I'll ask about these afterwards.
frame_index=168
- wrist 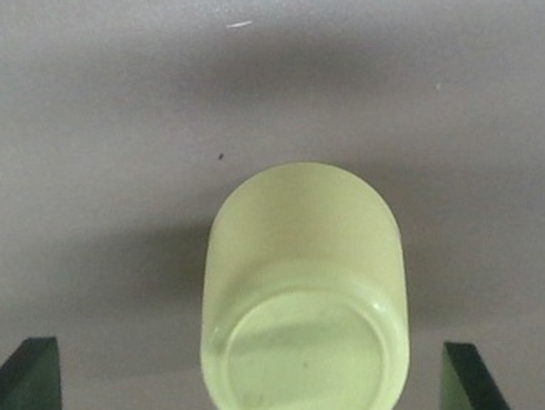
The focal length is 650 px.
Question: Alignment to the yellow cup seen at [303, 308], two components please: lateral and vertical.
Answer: right: 1.2 cm, then up: 1.2 cm

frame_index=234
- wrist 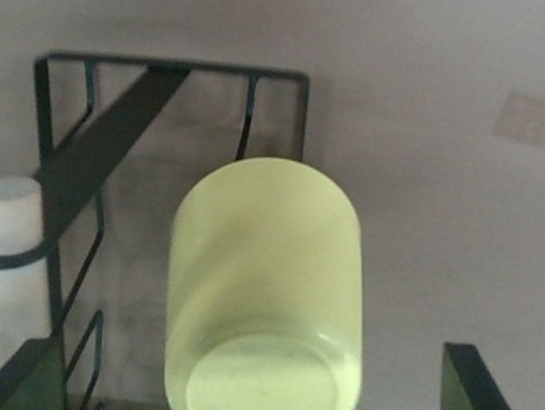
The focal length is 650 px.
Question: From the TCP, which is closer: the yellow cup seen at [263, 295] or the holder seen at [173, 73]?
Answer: the yellow cup

